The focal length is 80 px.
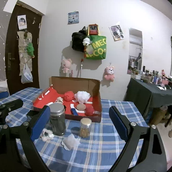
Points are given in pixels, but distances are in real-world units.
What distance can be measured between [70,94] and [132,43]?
4.510 ft

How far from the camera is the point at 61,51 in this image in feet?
4.383

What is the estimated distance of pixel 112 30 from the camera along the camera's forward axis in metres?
1.115

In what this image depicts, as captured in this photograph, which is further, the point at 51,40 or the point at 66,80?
the point at 51,40

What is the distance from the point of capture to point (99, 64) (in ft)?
4.388

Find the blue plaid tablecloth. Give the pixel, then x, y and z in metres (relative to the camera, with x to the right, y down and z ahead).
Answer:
[106,145], at (0.079, 0.217, 0.234)

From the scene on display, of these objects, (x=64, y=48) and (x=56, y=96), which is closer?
(x=56, y=96)

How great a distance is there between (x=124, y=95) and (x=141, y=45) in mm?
1022

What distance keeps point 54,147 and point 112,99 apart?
1441 millimetres

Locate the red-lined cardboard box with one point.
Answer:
(96,92)

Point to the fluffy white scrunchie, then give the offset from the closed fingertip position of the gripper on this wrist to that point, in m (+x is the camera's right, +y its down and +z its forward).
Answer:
(47,134), offset (-0.132, 0.154, 0.115)

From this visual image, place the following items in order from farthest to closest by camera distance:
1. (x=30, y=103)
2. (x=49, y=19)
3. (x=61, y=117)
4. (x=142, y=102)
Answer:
(x=49, y=19), (x=142, y=102), (x=30, y=103), (x=61, y=117)

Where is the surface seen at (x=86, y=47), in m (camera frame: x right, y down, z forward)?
(0.017, -0.563, 1.103)

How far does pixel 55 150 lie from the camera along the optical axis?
0.197 meters

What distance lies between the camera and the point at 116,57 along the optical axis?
1258 mm

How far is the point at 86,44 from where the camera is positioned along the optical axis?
1.039m

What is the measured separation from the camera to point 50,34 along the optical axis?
1245 mm

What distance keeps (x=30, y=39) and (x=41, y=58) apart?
19.03 inches

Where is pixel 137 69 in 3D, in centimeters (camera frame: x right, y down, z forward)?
(94.9, -29.0, 126.3)

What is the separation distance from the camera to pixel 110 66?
1.323 metres
